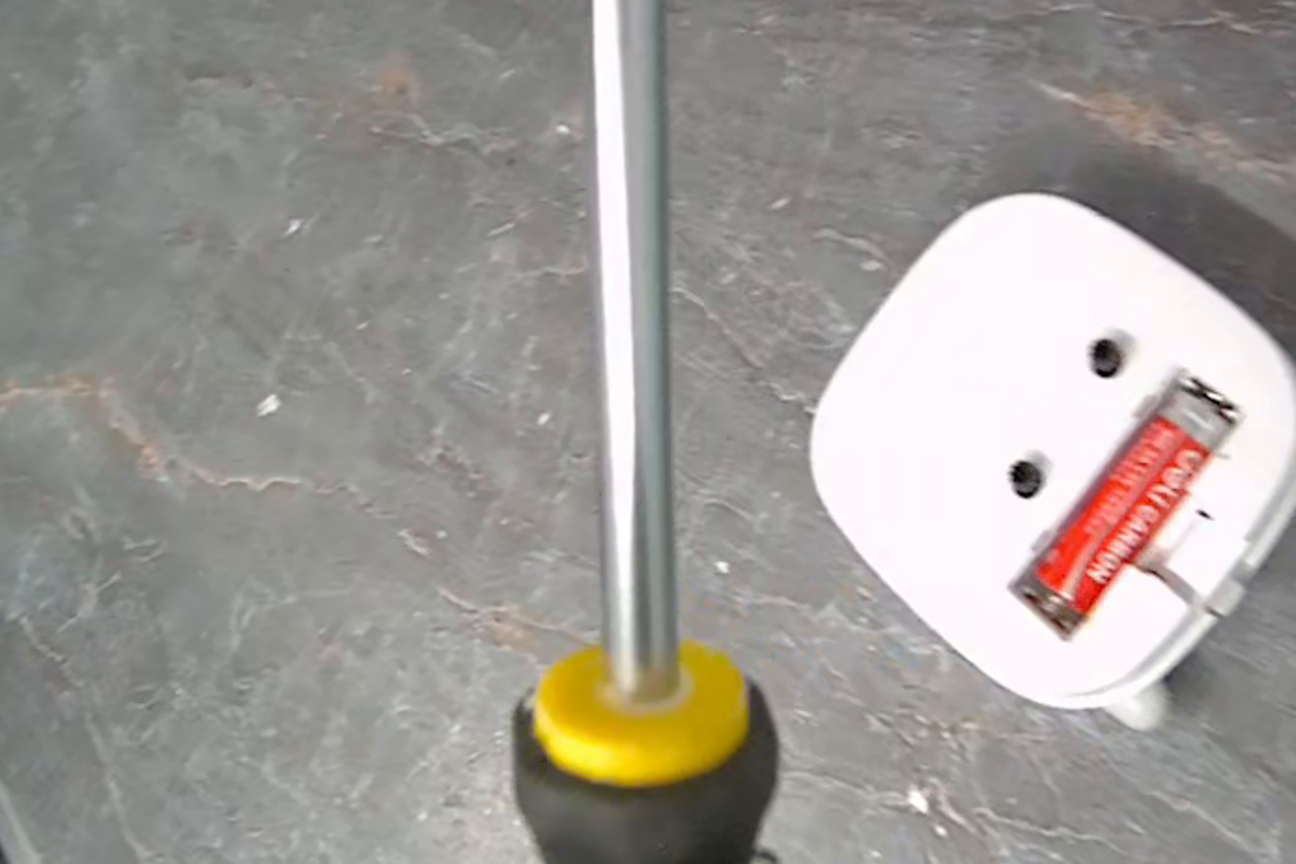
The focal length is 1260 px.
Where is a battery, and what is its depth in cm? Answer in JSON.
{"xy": [1141, 489], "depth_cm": 26.1}
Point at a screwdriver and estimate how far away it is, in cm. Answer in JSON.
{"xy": [643, 738], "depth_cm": 8.4}
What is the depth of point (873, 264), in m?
0.339
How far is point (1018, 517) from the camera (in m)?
0.271
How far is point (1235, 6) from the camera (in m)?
0.315
